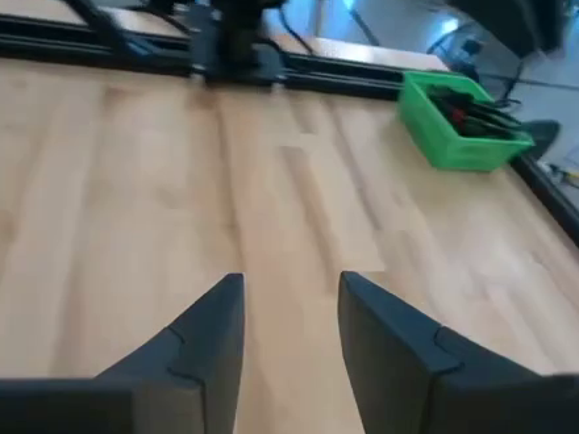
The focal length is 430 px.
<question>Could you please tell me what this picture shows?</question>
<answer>It shows a robot gripper's view of a mostly empty light wooden table, with a green container of dark items near the far right corner.</answer>
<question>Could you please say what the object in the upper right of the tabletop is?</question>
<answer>A green basket or bin</answer>
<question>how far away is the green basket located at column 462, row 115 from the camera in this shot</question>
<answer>56.2 centimetres.</answer>
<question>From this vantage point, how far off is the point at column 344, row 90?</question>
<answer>61.6 centimetres.</answer>
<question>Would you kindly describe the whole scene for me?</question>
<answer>A light wooden tabletop with darker grain streaks fills most of the view, and two dark gripper fingers reach in from the bottom. A green container holding dark items sits toward the upper right, near the table's black edge. Along the top, blurry dark equipment and cables can be seen.</answer>
